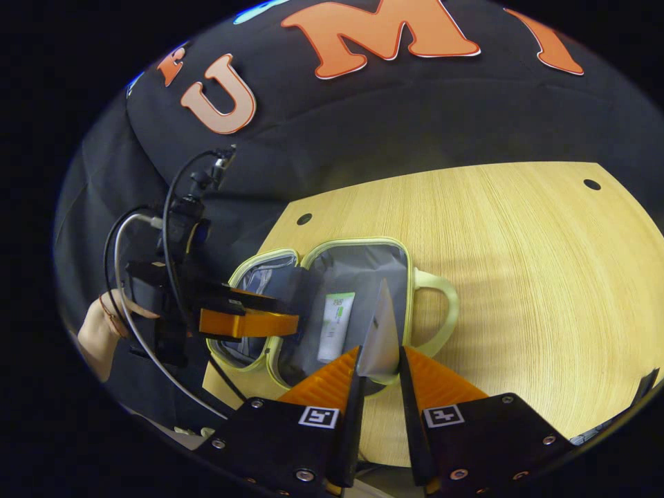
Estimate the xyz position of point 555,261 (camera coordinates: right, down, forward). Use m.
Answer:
(0.386, 0.021, 0.240)

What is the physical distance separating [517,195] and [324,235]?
0.509 m

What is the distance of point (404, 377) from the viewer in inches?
3.82

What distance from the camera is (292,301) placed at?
366 mm

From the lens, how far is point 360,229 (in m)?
0.535

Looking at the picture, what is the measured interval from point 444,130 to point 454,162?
4.91 inches

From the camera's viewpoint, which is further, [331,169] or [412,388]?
[331,169]

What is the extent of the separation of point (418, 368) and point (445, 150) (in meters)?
0.609

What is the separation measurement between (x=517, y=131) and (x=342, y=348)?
710 mm

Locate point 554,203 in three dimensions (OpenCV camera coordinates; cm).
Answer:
(50.0, -13.1, 30.5)

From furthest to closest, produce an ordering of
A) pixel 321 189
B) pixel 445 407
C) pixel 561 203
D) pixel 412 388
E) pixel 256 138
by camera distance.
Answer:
pixel 321 189 > pixel 256 138 > pixel 561 203 > pixel 412 388 > pixel 445 407

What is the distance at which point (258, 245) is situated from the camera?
94.3cm

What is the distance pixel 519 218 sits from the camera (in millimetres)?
338

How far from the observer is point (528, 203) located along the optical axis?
348mm

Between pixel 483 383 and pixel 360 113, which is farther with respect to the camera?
pixel 360 113

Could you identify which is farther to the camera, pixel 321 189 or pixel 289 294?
pixel 321 189

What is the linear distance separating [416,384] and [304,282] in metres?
0.326

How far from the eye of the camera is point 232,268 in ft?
3.177

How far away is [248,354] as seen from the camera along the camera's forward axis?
35.7 centimetres

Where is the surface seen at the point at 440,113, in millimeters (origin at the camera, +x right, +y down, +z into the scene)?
(240, -384, 399)

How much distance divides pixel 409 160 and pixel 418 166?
3.6 centimetres

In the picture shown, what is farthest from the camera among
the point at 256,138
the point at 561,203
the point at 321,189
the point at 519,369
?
the point at 321,189

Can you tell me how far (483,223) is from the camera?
37.6 centimetres
